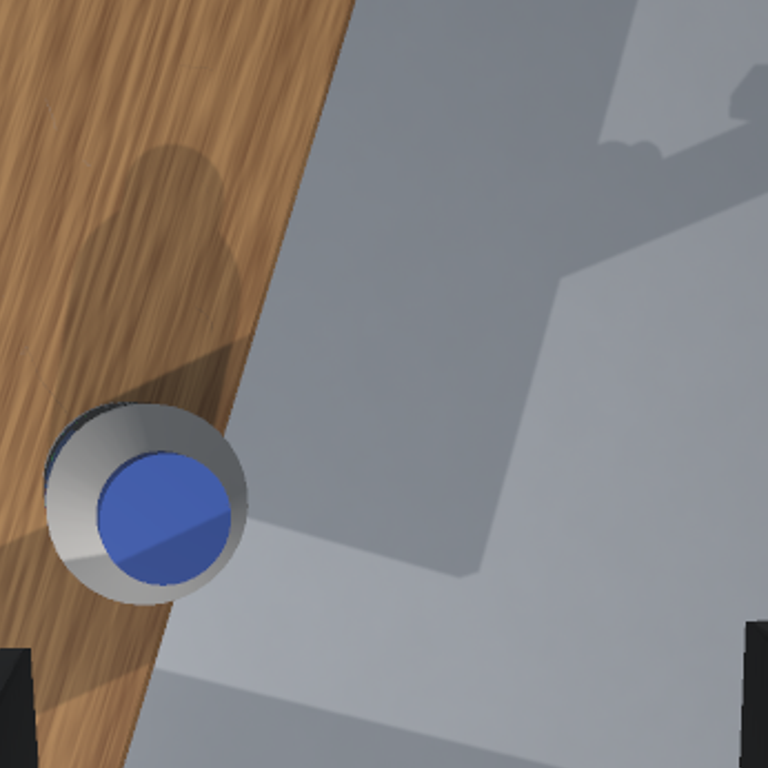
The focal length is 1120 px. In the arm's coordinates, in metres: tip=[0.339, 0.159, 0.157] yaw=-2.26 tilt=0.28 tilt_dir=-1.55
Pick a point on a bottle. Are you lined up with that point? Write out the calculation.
Bottle: at (143, 500)
Spot straight below the gripper: (187, 531)
Gap right in the picture ≈ -0.010 m
Gap up in the picture ≈ 0.007 m
Picture right, in the arm's axes = (cos(yaw), sin(yaw)) = (cos(-2.26), sin(-2.26)) = (-0.636, -0.772)
Picture up, in the arm's axes = (-sin(yaw), cos(yaw)) = (0.772, -0.636)
Move = gap right × picture right + gap up × picture up = -0.010 × (-0.636, -0.772) + 0.007 × (0.772, -0.636) = (0.012, 0.003) m
Target = tip + move = (0.339, 0.159) + (0.012, 0.003) = (0.351, 0.162) m
Distance to move = √(0.012² + 0.003²) = 0.012 m
Lined up (within 0.02 m)? 0.012 < 0.02, so yes
